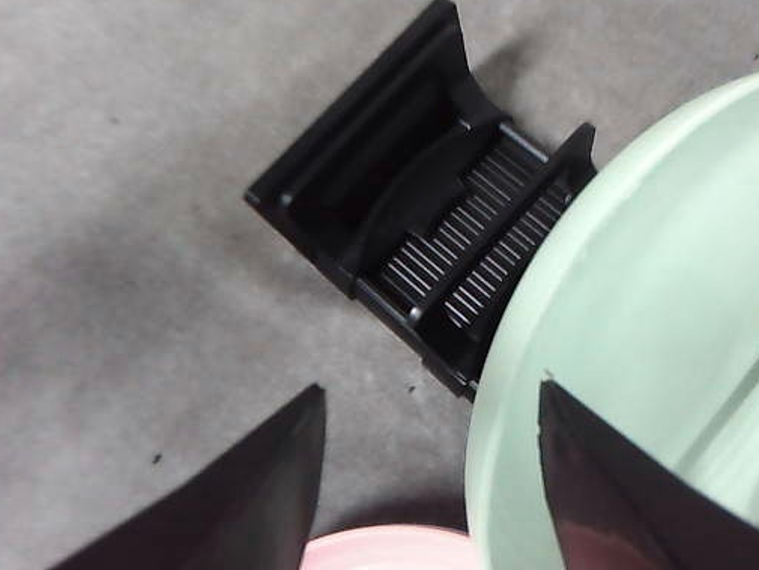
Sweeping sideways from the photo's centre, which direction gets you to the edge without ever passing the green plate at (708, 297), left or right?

left

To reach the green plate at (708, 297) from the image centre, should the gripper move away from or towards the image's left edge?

away from

